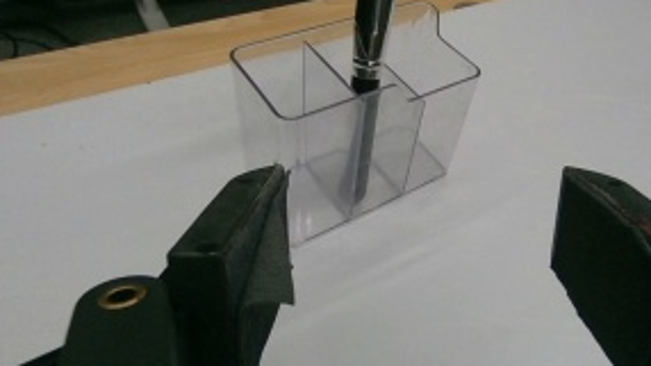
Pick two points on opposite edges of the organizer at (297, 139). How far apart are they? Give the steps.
Physical size ≈ 11.7 cm
Opposite edges: (319, 27), (399, 197)
Size in pixels = √((399 − 319)² + (197 − 27)²) = 188 px
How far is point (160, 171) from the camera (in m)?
0.32
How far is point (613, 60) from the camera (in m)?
0.47
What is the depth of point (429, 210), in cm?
32.3
